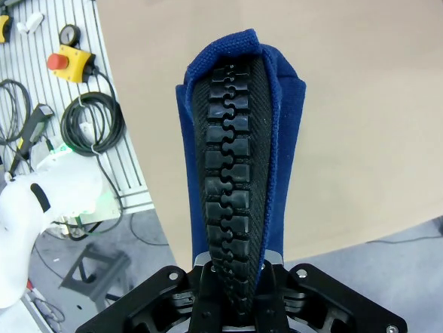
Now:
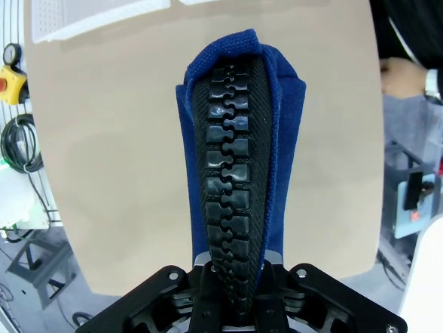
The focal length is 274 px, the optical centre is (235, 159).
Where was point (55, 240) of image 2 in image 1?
[110, 252]
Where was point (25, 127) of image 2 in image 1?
[91, 105]
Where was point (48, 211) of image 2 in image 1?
[120, 197]
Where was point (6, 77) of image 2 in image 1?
[67, 54]
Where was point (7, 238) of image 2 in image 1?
[69, 235]
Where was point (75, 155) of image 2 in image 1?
[168, 108]
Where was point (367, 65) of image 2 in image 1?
[435, 0]
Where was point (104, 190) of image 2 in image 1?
hidden
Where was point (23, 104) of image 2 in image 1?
[86, 83]
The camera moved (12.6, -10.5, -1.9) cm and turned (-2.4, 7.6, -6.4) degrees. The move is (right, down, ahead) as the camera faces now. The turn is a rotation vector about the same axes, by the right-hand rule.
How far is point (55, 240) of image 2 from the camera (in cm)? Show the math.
Match in image 1: (110, 252)
Lens distortion: too large to triangulate
Depth by eye ≈ 143.9 cm
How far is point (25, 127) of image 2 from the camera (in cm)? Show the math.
Match in image 1: (91, 105)
Lens distortion: too large to triangulate
Depth by eye ≈ 52.0 cm
